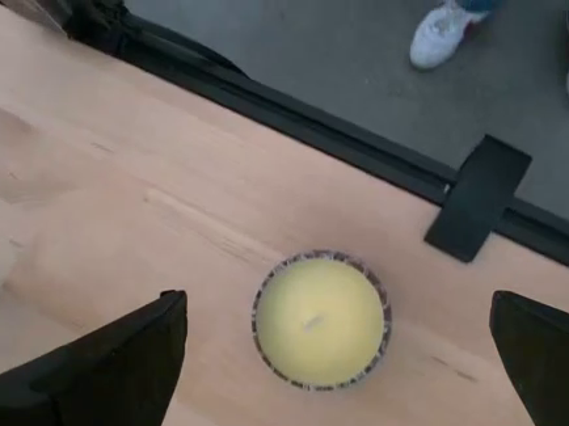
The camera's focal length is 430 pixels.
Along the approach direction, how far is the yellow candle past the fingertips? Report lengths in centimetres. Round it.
around 7 cm

